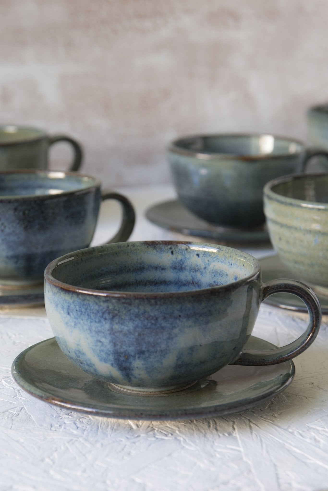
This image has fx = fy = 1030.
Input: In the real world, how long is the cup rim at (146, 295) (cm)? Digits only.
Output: 11.6
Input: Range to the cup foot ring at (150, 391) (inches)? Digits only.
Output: 22.5
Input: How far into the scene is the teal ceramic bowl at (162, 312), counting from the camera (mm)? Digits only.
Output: 539
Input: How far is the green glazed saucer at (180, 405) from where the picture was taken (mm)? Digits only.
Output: 552
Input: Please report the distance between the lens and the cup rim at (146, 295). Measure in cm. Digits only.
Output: 53.7
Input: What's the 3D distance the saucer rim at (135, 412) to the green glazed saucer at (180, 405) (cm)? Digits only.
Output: 2.7
